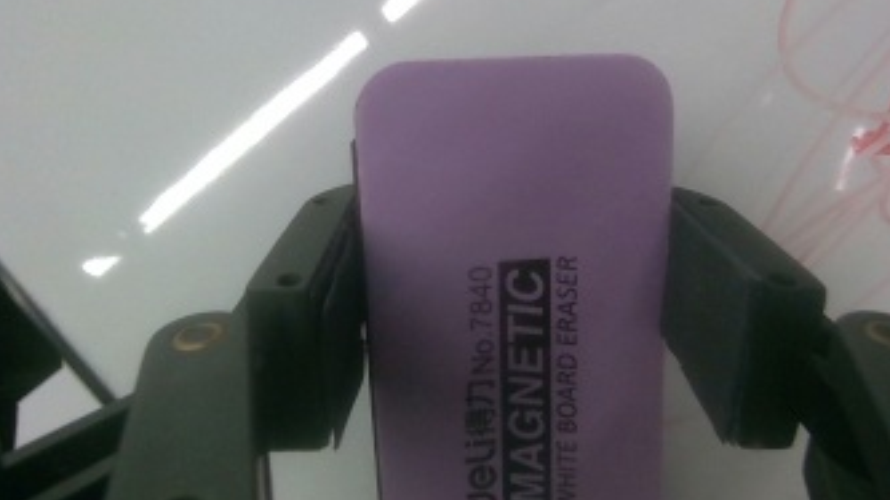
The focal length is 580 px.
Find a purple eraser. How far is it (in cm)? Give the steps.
Pixel: (514, 145)
Edge pixels: (370, 284), (661, 284)
Size in pixels = 661 - 370 = 291 px
Physical size ≈ 4.4 cm
Depth = focal length * physical size / size in pixels = 580 * 4.4 / 291 = 8.8 cm
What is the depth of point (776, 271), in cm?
7.1
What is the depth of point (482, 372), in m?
0.087
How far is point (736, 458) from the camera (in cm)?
13.6
